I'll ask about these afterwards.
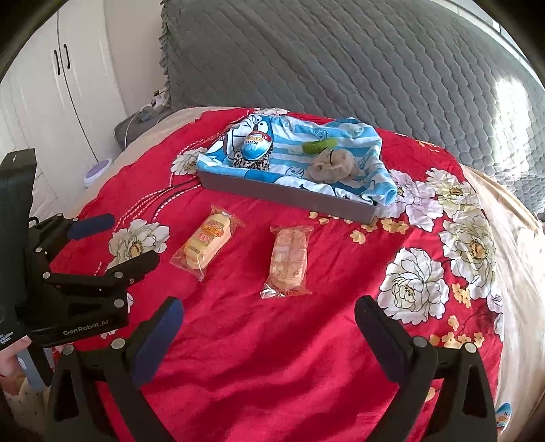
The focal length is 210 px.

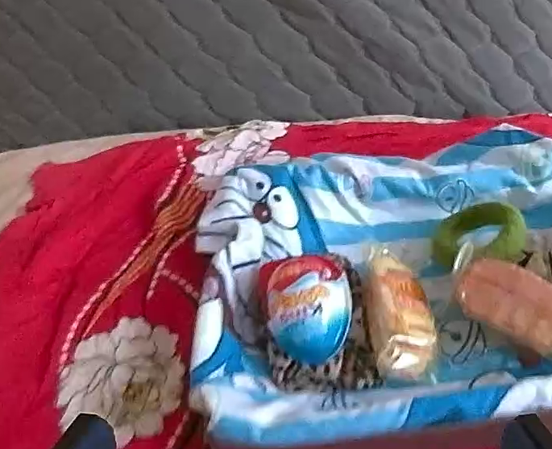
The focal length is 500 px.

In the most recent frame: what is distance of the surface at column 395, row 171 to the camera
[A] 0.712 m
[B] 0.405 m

[B] 0.405 m

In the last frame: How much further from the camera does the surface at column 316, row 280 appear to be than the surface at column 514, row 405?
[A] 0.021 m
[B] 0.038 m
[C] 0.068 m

[C] 0.068 m

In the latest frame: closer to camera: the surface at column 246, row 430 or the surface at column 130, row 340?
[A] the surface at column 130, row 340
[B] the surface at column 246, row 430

[B] the surface at column 246, row 430

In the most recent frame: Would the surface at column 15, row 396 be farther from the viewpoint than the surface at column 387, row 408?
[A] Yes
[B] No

[A] Yes

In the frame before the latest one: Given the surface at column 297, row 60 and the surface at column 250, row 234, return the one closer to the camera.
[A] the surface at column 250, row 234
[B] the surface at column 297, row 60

[A] the surface at column 250, row 234

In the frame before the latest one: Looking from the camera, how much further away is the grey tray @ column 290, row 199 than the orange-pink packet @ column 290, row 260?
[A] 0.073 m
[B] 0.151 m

[A] 0.073 m

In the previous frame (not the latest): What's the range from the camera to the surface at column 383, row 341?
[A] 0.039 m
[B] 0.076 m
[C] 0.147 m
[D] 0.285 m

[B] 0.076 m

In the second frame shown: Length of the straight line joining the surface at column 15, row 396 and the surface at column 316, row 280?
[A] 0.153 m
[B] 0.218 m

[B] 0.218 m

